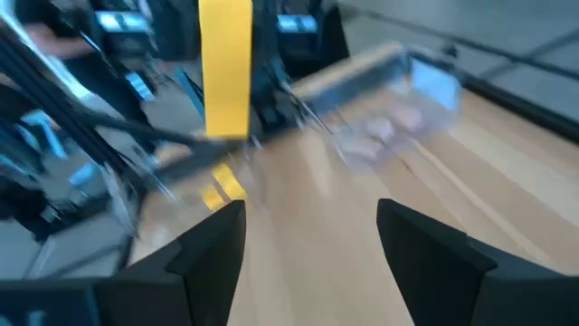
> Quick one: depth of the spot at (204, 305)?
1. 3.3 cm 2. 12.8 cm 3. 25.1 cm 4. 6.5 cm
4.
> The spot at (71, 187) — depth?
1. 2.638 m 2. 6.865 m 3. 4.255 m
1.
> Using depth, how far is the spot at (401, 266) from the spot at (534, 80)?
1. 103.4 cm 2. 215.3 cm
2.
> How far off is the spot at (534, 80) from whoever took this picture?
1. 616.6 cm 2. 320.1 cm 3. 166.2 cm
3.
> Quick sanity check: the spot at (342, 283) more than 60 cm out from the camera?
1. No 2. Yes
1.
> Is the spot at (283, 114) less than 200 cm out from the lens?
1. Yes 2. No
1.
